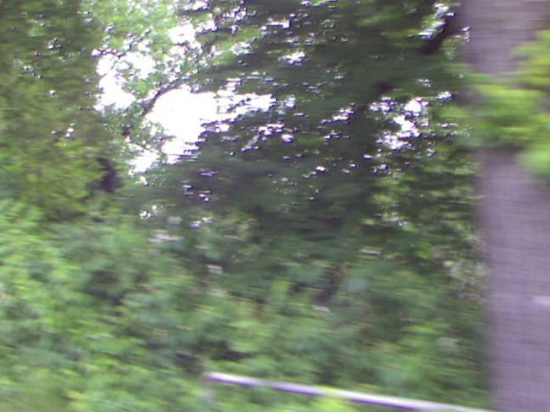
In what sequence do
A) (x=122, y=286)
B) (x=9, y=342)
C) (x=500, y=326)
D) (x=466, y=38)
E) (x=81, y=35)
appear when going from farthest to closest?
(x=81, y=35) → (x=9, y=342) → (x=122, y=286) → (x=466, y=38) → (x=500, y=326)

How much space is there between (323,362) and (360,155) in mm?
1600

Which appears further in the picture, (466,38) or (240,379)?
(240,379)

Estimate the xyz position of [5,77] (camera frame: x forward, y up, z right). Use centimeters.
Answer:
(732, 111, -240)

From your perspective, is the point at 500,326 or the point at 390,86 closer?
the point at 500,326

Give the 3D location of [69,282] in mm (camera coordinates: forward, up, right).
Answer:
(4978, -446, -1246)

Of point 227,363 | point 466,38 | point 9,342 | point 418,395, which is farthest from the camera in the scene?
point 9,342

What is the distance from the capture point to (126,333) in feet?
17.5

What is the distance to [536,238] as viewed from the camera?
3.37 meters

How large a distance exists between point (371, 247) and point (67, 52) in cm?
317

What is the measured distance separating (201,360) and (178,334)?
0.69 ft

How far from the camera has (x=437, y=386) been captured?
210 inches

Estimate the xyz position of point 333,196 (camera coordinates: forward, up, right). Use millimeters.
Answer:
(5809, 55, 381)

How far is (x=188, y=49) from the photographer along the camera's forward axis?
18.4 feet

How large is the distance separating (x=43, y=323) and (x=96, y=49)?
13.2ft

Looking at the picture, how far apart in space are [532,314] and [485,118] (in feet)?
2.44

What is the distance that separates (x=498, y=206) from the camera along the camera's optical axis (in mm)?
3514

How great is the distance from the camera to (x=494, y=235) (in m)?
3.51

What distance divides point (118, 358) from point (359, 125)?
84.2 inches

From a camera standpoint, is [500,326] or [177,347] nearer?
[500,326]

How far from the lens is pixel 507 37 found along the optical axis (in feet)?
11.7

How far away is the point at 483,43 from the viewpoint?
11.9ft

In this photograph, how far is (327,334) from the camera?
510 cm
